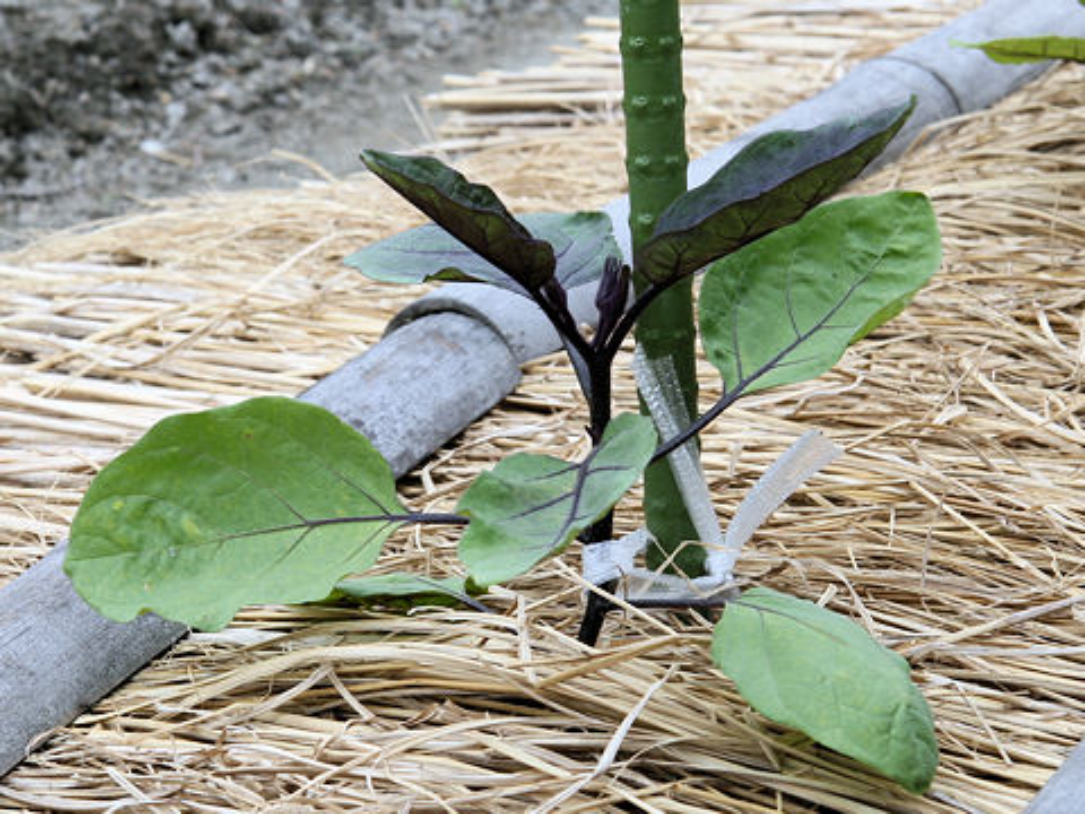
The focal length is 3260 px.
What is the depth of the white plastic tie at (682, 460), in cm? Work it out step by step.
Opposite edges: (652, 359), (708, 555)
Physical size: about 5.5 cm
Size in pixels = sqrt((708 - 652)^2 + (555 - 359)^2) = 204 px
Distance from the camera = focal length * physical size / size in pixels = 3260 * 5.5 / 204 = 87.9 cm
